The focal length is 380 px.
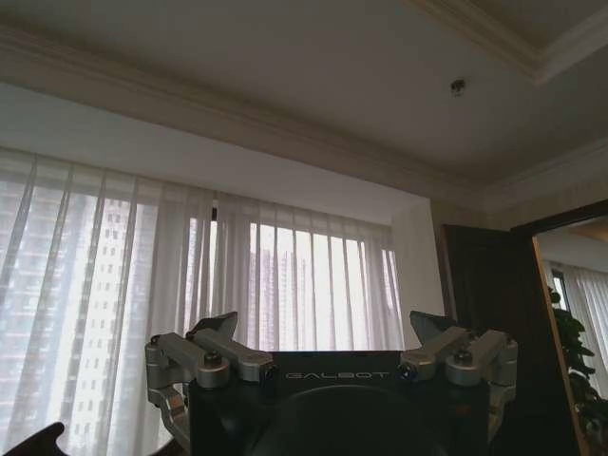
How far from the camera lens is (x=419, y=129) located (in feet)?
7.619

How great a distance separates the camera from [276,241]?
119.25 inches

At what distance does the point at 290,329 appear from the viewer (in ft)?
9.426

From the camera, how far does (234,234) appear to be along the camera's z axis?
2.859 meters

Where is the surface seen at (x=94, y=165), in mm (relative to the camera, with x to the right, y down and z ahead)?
(-1334, -419, 2321)

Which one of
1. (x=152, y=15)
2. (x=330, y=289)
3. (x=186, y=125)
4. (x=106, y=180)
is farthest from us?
(x=330, y=289)

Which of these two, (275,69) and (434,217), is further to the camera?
(434,217)

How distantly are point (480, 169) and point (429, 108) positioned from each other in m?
0.980

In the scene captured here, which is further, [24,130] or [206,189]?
[206,189]

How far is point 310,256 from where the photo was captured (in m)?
3.157

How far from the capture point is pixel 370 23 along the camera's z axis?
153.9cm

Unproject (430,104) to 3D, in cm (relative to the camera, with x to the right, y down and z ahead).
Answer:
(67.7, -71.2, 206.6)

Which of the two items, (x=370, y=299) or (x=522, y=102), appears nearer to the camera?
(x=522, y=102)

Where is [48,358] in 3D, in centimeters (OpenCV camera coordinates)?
(-141.9, 68.8, 202.7)

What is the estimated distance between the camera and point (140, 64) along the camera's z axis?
1.762 meters

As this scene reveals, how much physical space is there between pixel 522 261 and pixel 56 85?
299.7 cm

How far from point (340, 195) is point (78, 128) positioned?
5.372 ft

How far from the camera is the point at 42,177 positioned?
7.380 ft

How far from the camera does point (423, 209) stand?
2783 millimetres

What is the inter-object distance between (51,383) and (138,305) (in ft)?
1.924

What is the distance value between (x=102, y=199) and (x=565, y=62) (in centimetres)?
268.2

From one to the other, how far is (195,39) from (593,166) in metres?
2.575

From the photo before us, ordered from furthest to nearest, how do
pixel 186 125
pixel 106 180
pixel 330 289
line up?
pixel 330 289 > pixel 106 180 > pixel 186 125
